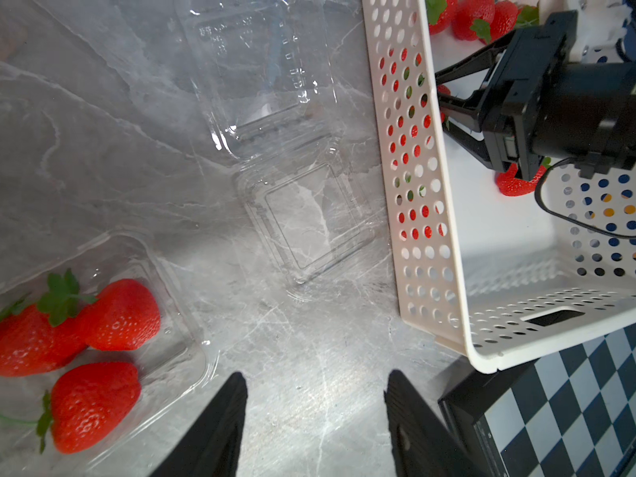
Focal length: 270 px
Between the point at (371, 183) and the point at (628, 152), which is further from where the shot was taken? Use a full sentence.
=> Depth comparison of the point at (628, 152) and the point at (371, 183): the farther is the point at (371, 183).
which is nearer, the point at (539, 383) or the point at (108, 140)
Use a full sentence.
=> The nearer to the camera, of the point at (539, 383) and the point at (108, 140), is the point at (108, 140).
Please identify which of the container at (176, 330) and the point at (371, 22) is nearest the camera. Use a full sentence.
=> Between the point at (371, 22) and the container at (176, 330), the nearer to the camera turns out to be the container at (176, 330).
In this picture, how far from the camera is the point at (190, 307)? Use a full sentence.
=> The point at (190, 307) has a depth from the camera of 19.5 cm.
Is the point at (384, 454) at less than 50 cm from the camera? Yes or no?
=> Yes
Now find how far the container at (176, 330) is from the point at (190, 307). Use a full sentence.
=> The segment joining the point at (190, 307) and the container at (176, 330) has a length of 1.7 cm.
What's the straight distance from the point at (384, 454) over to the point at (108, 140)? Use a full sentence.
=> The distance of the point at (384, 454) from the point at (108, 140) is about 31.9 cm.
